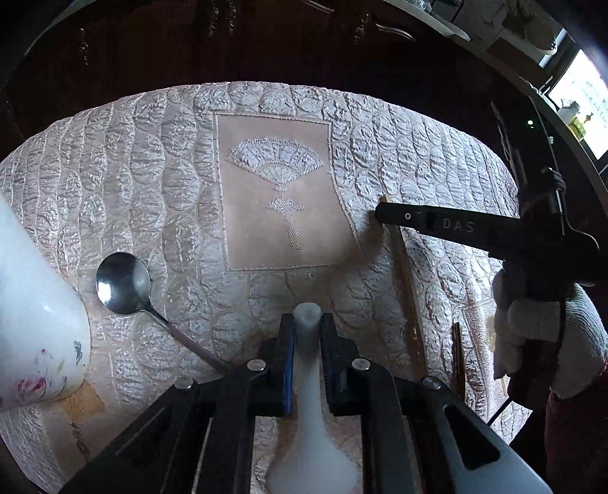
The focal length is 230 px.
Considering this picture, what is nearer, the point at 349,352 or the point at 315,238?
the point at 349,352

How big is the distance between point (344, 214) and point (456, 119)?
2.696 feet

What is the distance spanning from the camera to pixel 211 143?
0.160 meters

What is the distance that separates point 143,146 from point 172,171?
3.8cm

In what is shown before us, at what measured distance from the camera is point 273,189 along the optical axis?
0.583 feet

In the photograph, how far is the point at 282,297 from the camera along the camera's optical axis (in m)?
0.150

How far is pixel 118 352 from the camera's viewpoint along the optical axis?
10.7cm

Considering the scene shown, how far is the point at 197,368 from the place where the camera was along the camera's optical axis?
0.119 m

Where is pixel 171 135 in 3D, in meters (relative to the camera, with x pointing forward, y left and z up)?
(0.147, 0.107, 0.102)

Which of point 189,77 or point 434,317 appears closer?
point 434,317

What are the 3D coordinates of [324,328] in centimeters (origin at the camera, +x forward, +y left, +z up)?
(11.0, -1.0, -3.3)

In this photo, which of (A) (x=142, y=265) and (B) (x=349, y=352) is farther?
(A) (x=142, y=265)

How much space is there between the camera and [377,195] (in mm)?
207

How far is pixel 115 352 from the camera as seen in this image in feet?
0.348

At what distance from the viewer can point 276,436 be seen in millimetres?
113

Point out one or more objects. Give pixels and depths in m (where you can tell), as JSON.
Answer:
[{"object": "metal spoon", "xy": [124, 283], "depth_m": 0.112}, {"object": "white floral cup", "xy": [38, 331]}, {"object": "white ceramic spoon", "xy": [309, 399], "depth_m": 0.119}, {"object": "embroidered fan panel", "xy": [276, 190], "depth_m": 0.178}, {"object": "chopsticks", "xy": [409, 289], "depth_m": 0.179}]

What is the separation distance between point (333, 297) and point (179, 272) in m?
0.106

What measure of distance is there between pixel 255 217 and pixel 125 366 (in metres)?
0.140
